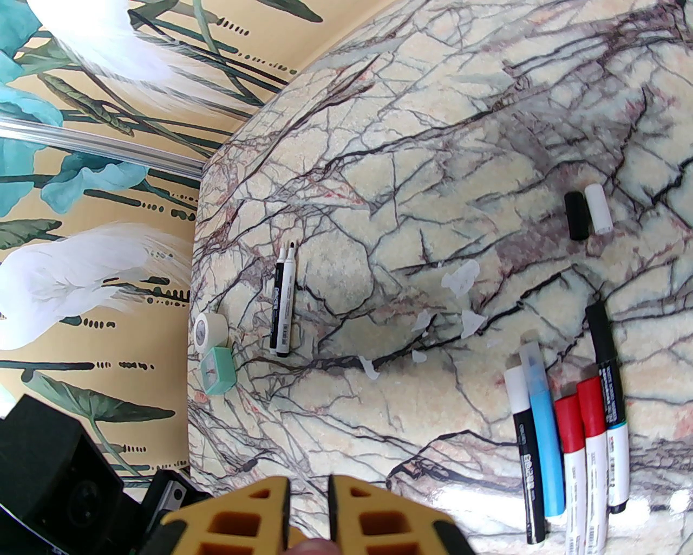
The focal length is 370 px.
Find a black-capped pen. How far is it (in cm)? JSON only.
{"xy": [606, 347], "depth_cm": 16.0}
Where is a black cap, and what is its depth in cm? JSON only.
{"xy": [576, 215], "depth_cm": 18.6}
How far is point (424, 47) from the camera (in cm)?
31.8
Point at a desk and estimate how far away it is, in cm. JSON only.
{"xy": [379, 162], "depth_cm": 35.5}
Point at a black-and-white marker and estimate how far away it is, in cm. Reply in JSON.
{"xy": [285, 301], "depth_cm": 43.0}
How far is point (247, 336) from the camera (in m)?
0.517
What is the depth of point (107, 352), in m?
0.667
